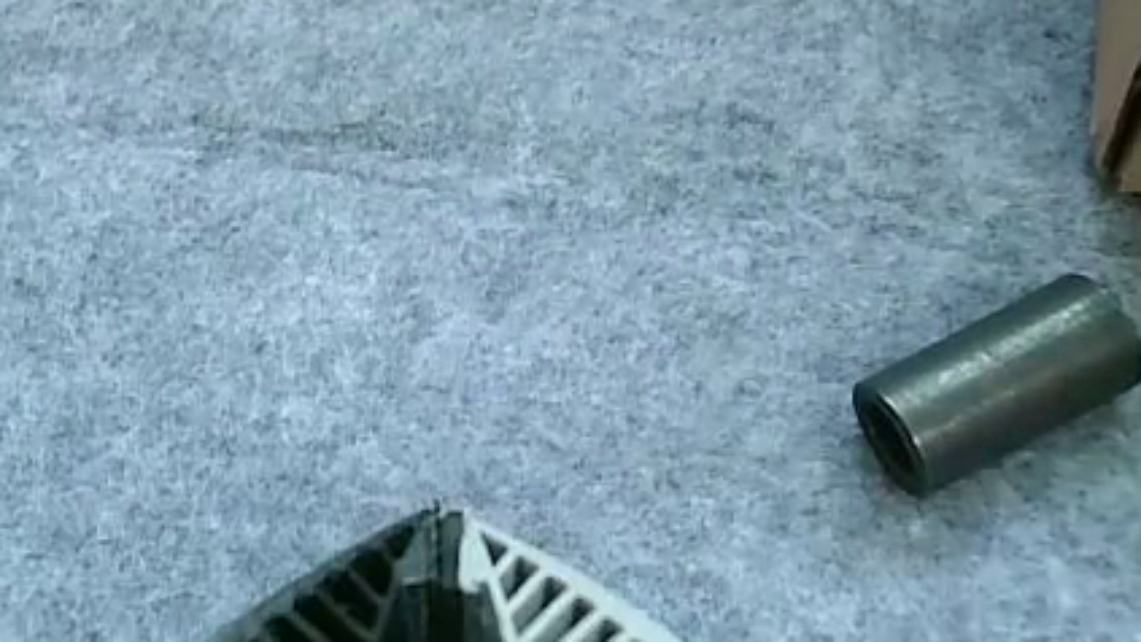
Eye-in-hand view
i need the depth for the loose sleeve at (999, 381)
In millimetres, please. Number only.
158
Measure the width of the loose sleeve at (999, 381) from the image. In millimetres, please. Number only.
16
